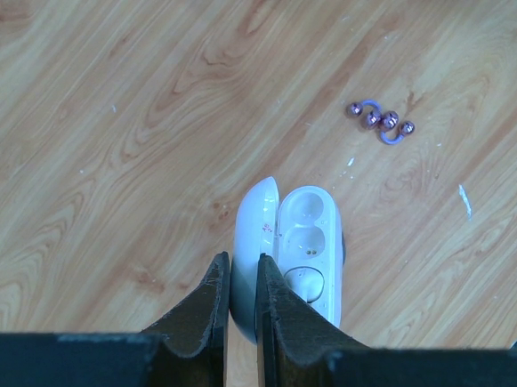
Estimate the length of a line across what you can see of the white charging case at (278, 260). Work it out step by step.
Actual size: about 4.3 cm
Endpoints: (233, 258), (342, 263)
Size in the image = sqrt((342 - 233)^2 + (263 - 258)^2) = 109 px
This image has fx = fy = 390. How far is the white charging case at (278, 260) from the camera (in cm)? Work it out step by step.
Distance = focal length * actual size / size in the image = 390 * 4.3 / 109 = 15.4 cm
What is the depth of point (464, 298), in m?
0.336
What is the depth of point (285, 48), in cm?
34.5
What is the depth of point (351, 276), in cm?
34.0
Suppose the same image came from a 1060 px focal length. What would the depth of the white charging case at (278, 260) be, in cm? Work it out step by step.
Distance = focal length * actual size / size in the image = 1060 * 4.3 / 109 = 41.8 cm
